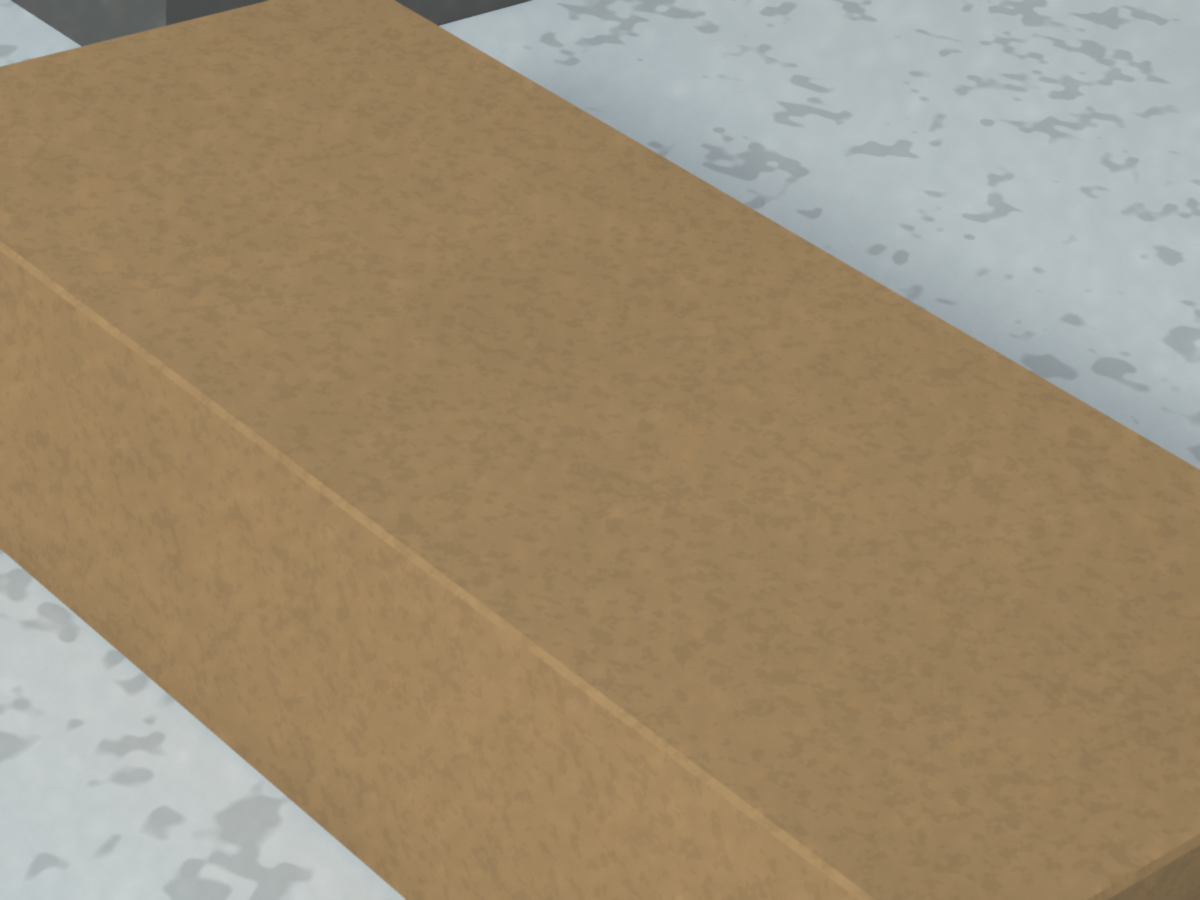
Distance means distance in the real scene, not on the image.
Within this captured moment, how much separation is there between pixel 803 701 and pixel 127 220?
14.1cm

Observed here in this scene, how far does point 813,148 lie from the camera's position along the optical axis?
61.2 centimetres

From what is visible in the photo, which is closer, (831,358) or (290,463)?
(290,463)

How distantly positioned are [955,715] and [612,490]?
0.195 ft

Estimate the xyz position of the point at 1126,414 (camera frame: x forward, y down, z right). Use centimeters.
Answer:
(53.4, -0.6, 9.3)

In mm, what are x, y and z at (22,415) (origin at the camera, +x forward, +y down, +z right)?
(445, -5, -85)

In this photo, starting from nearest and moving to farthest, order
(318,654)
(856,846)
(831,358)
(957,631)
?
(856,846) < (957,631) < (318,654) < (831,358)

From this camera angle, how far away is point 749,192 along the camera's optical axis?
1.943 ft

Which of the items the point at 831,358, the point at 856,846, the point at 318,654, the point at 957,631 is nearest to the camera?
the point at 856,846

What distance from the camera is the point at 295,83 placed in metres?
0.490

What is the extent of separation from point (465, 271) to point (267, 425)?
0.053m

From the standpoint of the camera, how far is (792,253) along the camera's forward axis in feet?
1.500

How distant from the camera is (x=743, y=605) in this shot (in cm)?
37.6

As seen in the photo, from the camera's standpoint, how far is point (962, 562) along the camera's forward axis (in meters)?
0.390

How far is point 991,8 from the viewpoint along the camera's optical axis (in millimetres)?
682

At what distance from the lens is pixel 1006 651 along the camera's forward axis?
0.374 meters

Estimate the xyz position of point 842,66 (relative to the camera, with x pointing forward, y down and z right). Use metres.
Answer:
(0.647, -0.082, 0.052)

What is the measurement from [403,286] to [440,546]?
0.218 feet

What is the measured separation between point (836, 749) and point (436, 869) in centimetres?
6.7

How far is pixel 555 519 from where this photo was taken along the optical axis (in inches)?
15.30

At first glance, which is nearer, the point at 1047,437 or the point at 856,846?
the point at 856,846

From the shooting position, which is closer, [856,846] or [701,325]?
[856,846]

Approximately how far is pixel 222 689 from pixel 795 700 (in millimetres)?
99
